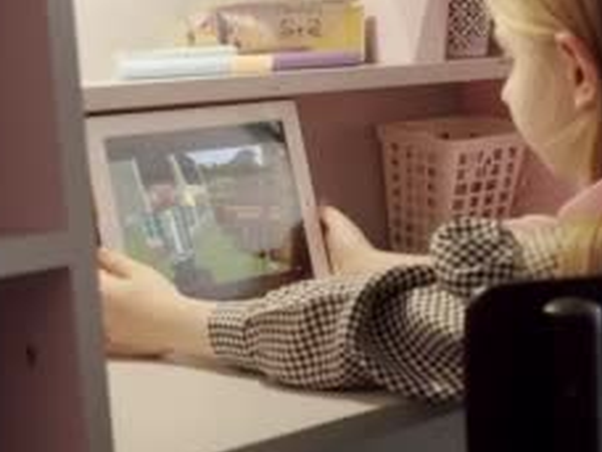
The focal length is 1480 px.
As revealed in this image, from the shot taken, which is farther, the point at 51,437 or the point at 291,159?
the point at 291,159

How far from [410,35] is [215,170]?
8.9 inches

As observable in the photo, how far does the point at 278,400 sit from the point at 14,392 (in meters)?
0.26

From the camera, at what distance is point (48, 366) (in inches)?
28.9

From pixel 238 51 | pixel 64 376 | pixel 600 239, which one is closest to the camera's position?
pixel 64 376

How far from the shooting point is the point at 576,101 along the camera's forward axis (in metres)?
1.02

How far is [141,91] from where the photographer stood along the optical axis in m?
1.19

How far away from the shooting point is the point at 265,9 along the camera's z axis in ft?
4.31

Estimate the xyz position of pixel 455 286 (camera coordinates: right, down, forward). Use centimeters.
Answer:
(10, 4, 94)

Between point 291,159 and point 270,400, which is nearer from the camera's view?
point 270,400

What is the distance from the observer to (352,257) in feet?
4.39

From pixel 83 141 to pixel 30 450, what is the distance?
0.17 m

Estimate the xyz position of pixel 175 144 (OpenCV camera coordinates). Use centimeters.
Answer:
(-11, -7, 127)

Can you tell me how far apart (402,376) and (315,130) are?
52 centimetres

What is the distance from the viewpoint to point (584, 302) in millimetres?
644

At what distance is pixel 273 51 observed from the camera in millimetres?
1315

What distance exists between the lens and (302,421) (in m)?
0.91

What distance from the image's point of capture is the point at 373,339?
0.97m

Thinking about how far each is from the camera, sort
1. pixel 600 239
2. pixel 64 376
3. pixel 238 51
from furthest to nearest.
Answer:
1. pixel 238 51
2. pixel 600 239
3. pixel 64 376

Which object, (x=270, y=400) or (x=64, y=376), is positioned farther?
(x=270, y=400)

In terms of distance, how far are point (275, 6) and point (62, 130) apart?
640 mm

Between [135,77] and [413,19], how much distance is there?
0.29 meters

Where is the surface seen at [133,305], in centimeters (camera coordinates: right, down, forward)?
(-13, 6, 114)
